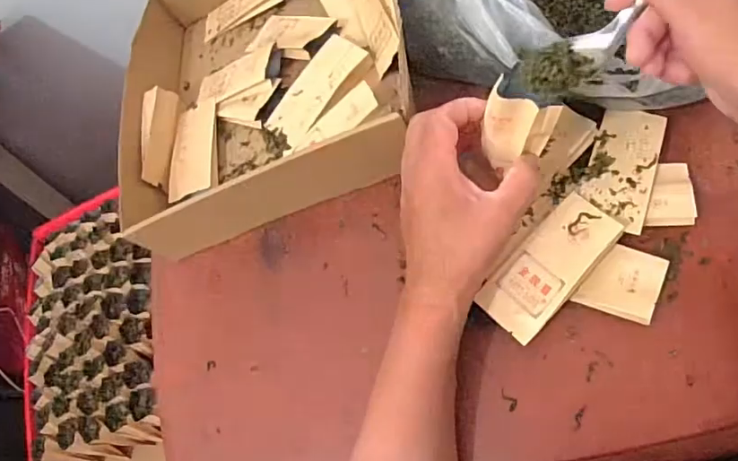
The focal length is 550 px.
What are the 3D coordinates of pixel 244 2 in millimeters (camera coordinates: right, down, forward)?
(-163, -269, 611)

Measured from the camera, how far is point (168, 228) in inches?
22.99

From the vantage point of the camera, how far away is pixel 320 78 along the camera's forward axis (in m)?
0.519

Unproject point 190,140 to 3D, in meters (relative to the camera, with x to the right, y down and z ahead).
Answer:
(-0.189, -0.095, 0.550)

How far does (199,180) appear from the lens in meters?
0.523

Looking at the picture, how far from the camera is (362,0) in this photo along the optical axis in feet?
1.760

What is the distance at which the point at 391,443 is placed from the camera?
1.135 ft

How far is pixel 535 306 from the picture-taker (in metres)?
0.371

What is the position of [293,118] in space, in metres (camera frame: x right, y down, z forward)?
(-0.076, -0.107, 0.523)

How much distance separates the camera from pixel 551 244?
1.254 ft

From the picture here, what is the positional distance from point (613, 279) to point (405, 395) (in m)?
0.174

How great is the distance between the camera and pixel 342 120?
1.589 feet

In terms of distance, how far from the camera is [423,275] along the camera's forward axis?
13.85 inches
